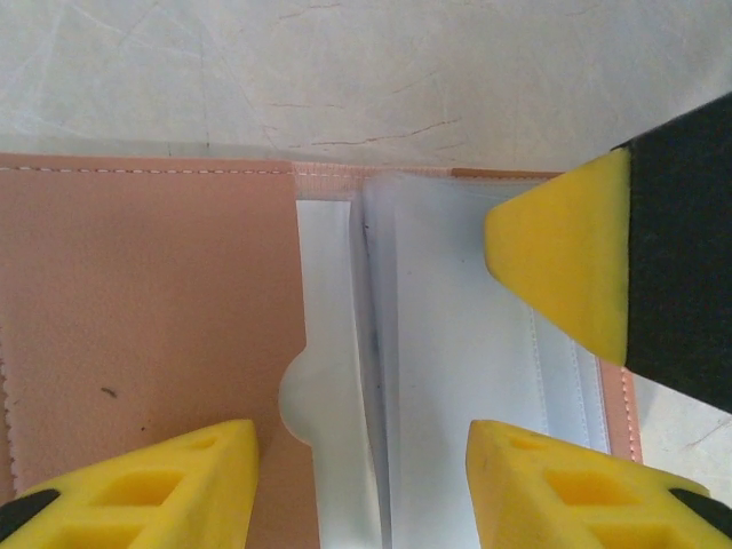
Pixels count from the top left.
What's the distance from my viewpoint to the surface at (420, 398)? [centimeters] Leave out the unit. 11.6
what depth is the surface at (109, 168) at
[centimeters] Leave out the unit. 9.1
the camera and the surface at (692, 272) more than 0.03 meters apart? Yes
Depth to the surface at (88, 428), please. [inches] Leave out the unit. 3.5
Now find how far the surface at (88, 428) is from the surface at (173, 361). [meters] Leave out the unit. 0.020
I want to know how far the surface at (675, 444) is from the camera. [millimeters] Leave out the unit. 153
